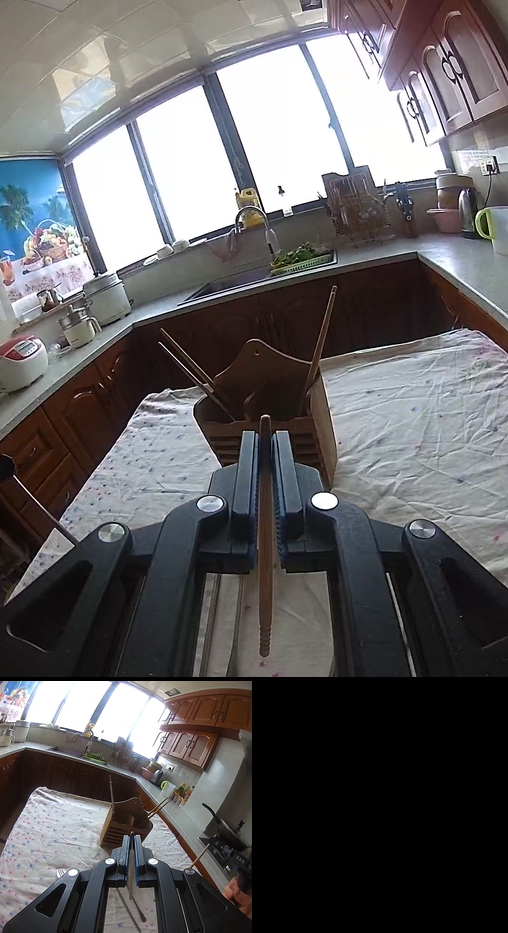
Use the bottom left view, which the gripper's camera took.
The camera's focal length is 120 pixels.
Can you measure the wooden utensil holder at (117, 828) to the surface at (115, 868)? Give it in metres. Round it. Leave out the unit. 0.30
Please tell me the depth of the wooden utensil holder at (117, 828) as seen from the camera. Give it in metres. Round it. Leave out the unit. 0.37
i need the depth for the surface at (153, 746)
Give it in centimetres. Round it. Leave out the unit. 176
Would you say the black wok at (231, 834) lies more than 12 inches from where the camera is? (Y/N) Y.
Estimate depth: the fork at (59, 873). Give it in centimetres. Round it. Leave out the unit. 24
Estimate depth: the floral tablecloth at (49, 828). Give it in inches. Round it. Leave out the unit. 14
